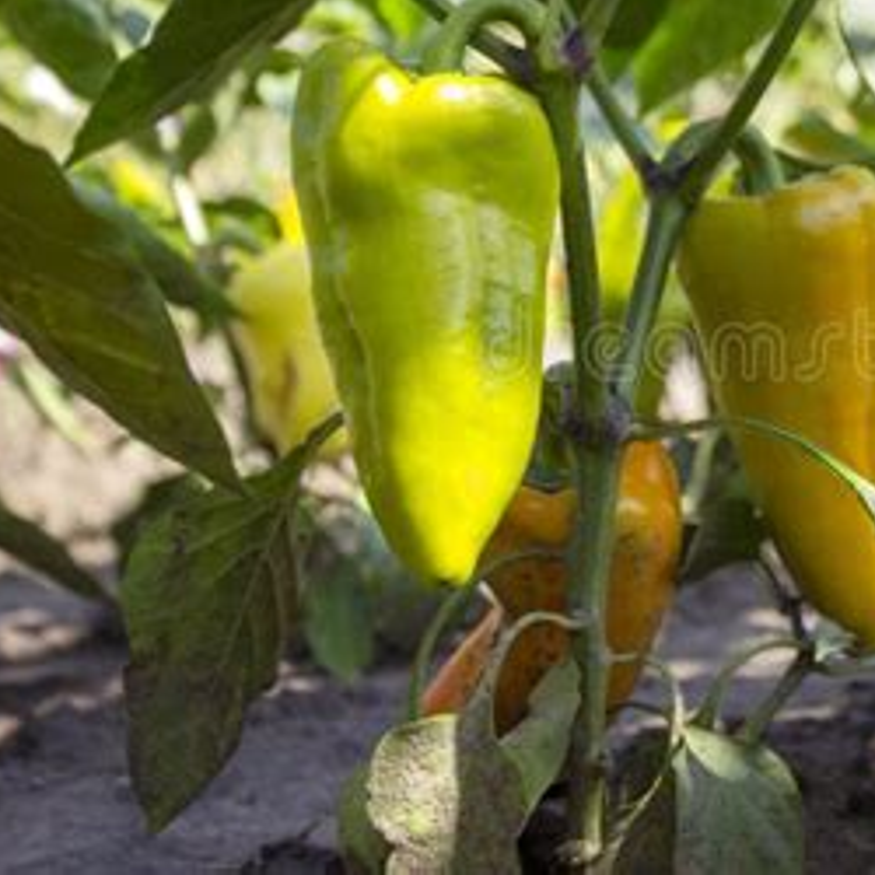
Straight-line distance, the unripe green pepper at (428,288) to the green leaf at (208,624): 139 mm.
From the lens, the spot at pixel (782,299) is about 811 mm away.
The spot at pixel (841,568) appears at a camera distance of 826 mm.
